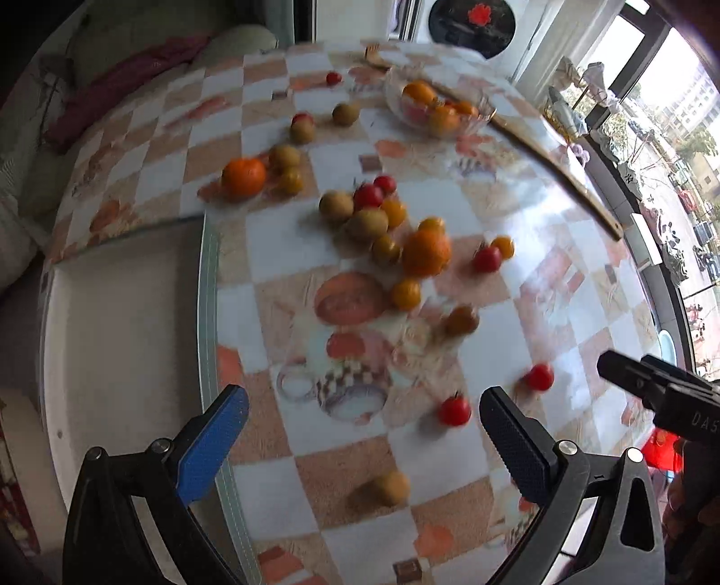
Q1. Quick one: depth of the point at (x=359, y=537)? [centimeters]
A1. About 15 cm

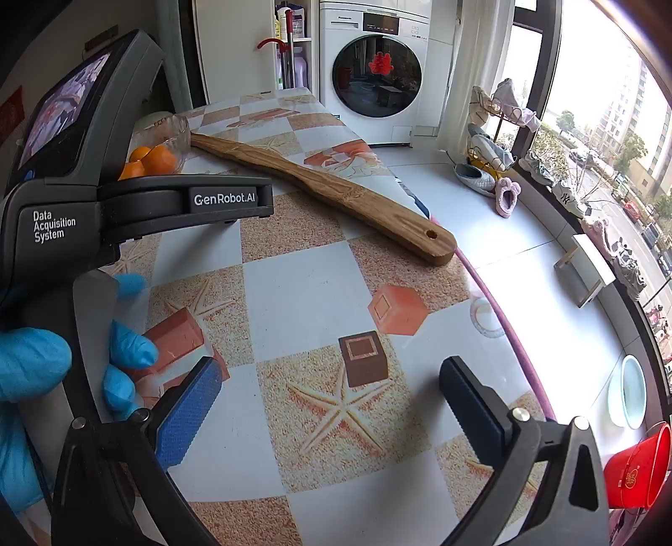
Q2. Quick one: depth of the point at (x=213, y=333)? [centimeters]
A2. About 12 cm

